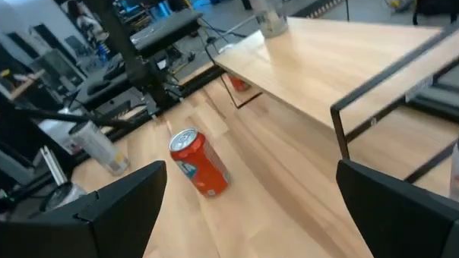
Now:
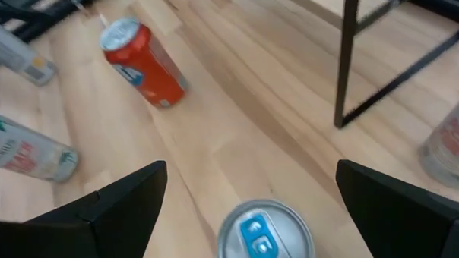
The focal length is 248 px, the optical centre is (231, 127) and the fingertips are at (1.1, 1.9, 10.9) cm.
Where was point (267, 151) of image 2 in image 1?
[297, 239]
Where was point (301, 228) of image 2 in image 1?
out of view
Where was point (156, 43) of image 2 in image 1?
[208, 145]
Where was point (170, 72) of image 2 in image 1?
[217, 167]
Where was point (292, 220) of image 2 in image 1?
out of view
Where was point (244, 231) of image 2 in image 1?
out of view
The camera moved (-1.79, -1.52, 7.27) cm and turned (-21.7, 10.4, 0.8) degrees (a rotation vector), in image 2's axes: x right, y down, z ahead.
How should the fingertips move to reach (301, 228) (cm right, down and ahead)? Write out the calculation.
In image 1: out of view, so can't triangulate
Depth: about 12.7 cm
Right of the camera = (x - centre x) * depth / focal length = (301 - 231) * 12.7 / 248 = 3.6 cm
Down from the camera = (y - centre y) * depth / focal length = (228 - 127) * 12.7 / 248 = 5.2 cm
Offset = (right, down, depth) - fingertips = (3.6, 5.2, 12.7) - (1.1, 1.9, 10.9) = (2.5, 3.3, 1.8) cm
Between the fingers? no
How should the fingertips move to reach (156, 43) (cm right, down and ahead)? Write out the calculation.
In image 1: (208, 145)
Lens distortion: small
Corrected for the turn = (208, 145) rotated by (21.7, -10.4, -0.8) degrees = (158, 48)
Shift in y = 48 - 43 = 5 px, too small to triangulate
Depth: about 30.6 cm
Right of the camera = (x - centre x) * depth / focal length = (156 - 231) * 30.6 / 248 = -9.3 cm
Down from the camera = (y - centre y) * depth / focal length = (43 - 127) * 30.6 / 248 = -10.4 cm
Offset = (right, down, depth) - fingertips = (-9.3, -10.4, 30.6) - (1.1, 1.9, 10.9) = (-10.4, -12.3, 19.7) cm
Between the fingers? no
